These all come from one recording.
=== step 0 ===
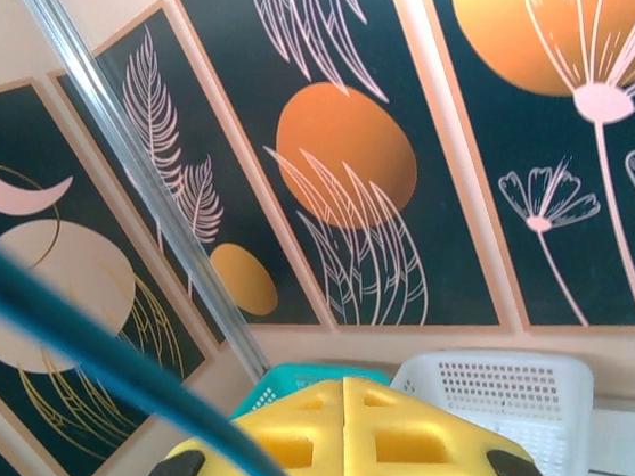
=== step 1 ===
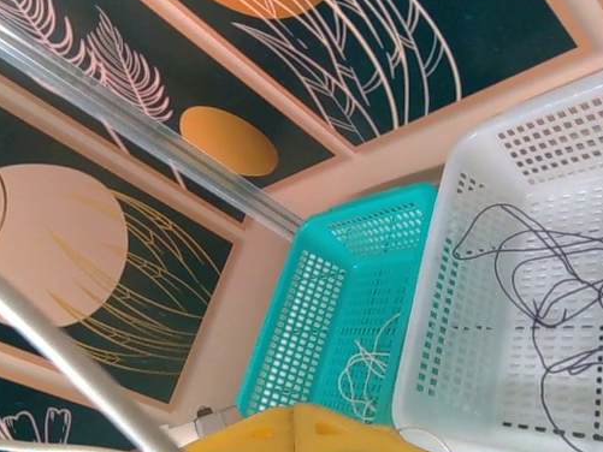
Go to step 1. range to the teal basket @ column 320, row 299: 71.4 cm
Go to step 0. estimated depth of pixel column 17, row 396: 70.9 cm
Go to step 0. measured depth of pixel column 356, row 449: 6.4 cm
